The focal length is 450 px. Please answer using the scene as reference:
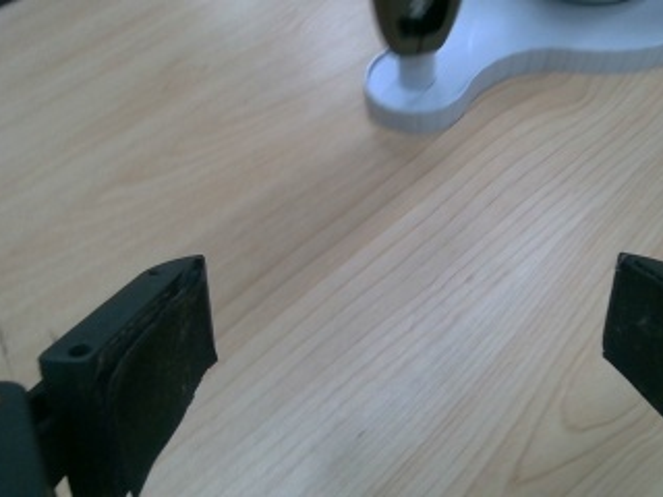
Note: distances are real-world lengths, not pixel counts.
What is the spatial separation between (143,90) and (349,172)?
0.505 ft

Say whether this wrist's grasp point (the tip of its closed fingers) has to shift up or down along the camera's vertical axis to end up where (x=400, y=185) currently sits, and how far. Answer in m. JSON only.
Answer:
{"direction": "up", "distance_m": 0.039}

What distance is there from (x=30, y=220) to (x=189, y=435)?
15.6 centimetres

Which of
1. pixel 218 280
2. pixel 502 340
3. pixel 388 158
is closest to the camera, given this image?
pixel 502 340

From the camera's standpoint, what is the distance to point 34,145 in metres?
0.282

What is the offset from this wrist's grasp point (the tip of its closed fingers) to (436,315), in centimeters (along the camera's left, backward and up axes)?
(-2.8, -7.7, -2.1)

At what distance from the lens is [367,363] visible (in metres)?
0.185

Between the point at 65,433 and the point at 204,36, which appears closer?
the point at 65,433

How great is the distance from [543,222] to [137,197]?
0.682ft

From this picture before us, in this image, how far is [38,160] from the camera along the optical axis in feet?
0.902

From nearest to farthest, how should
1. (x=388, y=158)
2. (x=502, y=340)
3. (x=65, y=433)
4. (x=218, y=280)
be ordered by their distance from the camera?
(x=65, y=433)
(x=502, y=340)
(x=218, y=280)
(x=388, y=158)

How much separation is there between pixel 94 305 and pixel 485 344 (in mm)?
180

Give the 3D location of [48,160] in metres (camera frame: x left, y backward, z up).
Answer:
(0.166, -0.273, 0.052)

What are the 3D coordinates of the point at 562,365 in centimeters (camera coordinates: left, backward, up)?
(-9.1, -17.2, -4.6)

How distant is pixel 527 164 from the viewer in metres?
0.220

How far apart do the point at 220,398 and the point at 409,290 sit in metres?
0.091

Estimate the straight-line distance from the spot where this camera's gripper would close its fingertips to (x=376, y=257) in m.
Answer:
0.095

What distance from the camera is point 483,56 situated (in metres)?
0.243

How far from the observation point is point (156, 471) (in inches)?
6.99

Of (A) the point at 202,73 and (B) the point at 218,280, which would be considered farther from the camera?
(A) the point at 202,73

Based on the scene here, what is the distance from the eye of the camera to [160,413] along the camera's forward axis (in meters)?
0.076

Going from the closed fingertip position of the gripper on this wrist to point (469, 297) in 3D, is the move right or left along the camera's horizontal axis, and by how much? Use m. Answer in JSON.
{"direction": "right", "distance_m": 0.043}

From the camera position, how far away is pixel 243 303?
20.7cm

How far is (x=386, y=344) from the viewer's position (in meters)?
0.188

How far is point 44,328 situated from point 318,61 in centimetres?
20.9

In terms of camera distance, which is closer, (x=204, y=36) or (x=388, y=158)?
(x=388, y=158)

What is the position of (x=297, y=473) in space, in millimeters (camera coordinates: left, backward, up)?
(12, -169, -84)
